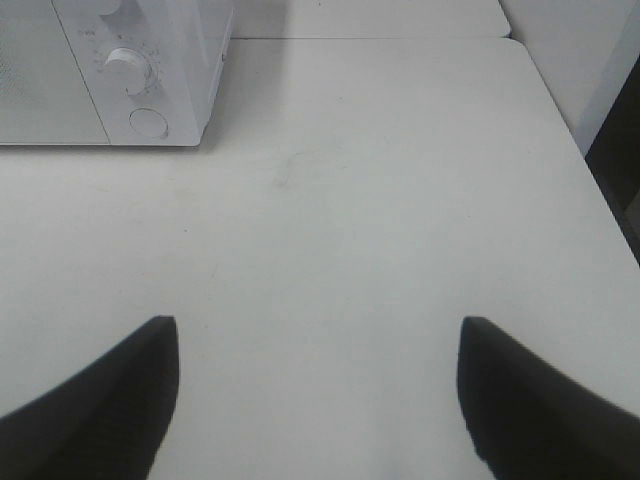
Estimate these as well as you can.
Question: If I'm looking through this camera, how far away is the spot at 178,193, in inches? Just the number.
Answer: 19.5

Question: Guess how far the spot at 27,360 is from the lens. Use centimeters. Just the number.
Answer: 37.6

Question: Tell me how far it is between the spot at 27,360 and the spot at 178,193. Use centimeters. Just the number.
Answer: 19.3

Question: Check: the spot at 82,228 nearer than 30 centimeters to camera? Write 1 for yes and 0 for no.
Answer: 0

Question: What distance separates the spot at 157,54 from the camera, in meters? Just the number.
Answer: 0.439

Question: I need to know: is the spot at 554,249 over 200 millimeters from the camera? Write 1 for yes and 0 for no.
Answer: 1

